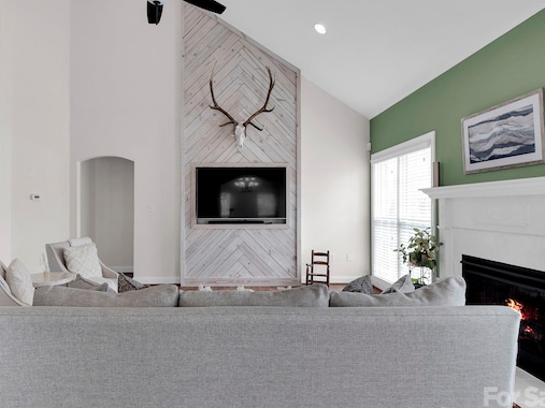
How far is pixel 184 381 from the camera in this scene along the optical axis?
1.71 m

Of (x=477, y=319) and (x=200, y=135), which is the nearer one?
(x=477, y=319)

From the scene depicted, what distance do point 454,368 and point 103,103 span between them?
5.98 meters

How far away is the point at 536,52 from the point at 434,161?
5.25 feet

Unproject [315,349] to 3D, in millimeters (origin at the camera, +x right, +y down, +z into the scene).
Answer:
(177, 609, 1731)

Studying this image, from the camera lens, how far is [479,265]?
3539 mm

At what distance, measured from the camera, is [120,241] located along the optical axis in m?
7.31

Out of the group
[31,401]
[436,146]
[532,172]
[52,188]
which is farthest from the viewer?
[52,188]

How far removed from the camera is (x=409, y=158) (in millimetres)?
5174

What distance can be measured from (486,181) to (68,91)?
5.78m

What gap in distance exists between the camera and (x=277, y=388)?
1.73 meters

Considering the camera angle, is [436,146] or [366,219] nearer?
[436,146]

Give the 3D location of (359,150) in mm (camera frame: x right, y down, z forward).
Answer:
(1372, -850, 6494)

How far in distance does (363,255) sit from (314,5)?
12.5ft

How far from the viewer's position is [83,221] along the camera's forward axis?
6.79m

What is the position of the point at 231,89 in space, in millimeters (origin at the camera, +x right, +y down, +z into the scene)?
(-647, -1799, 6278)

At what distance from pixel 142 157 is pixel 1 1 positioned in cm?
269

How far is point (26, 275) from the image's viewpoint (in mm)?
3160

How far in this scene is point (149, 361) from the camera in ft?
5.55

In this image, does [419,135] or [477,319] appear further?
[419,135]

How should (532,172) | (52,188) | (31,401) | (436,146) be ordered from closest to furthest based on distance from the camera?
(31,401) → (532,172) → (436,146) → (52,188)

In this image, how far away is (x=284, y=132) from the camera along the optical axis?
635 centimetres

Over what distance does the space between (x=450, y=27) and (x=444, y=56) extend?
0.46m
